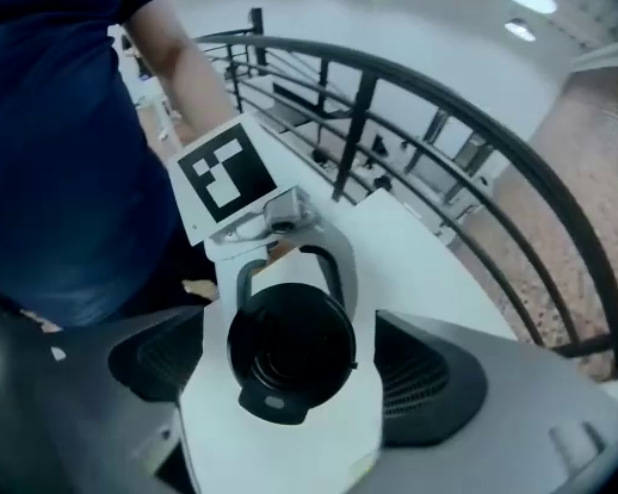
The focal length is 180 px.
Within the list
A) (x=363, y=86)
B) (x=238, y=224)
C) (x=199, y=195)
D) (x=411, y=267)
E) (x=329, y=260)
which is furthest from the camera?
(x=363, y=86)

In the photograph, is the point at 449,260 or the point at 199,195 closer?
the point at 199,195

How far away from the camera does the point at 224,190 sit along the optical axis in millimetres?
117

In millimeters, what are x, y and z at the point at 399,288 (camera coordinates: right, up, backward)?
(169, -80, -325)

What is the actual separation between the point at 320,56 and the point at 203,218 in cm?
95.0

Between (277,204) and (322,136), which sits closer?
(277,204)

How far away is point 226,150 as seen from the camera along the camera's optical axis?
109 mm

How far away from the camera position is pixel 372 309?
30.7cm

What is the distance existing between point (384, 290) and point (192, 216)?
0.323m

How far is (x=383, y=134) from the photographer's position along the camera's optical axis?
3.893 m

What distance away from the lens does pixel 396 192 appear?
11.326 ft

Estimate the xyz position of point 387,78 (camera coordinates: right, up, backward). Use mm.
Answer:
(291, 567, -441)

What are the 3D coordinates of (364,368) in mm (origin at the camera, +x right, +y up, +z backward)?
(92, -196, -265)

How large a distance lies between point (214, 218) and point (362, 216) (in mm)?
323

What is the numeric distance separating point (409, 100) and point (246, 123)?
5375mm

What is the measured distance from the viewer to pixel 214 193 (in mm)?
116

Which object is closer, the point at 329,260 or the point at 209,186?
the point at 209,186

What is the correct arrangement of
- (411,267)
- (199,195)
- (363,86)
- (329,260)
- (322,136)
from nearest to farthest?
(199,195), (329,260), (411,267), (363,86), (322,136)

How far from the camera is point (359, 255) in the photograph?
34.6 centimetres

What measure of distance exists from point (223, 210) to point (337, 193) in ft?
3.505

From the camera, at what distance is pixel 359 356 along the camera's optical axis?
27.3cm

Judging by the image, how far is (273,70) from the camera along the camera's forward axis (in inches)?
31.33

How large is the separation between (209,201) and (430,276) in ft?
1.315
